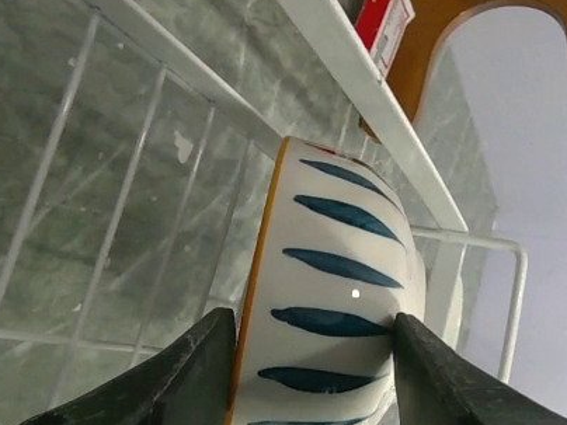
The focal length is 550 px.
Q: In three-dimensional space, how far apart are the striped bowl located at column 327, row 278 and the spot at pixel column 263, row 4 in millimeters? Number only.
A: 193
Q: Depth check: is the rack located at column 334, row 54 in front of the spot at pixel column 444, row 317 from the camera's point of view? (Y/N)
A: Y
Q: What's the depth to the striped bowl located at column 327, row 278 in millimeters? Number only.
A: 137
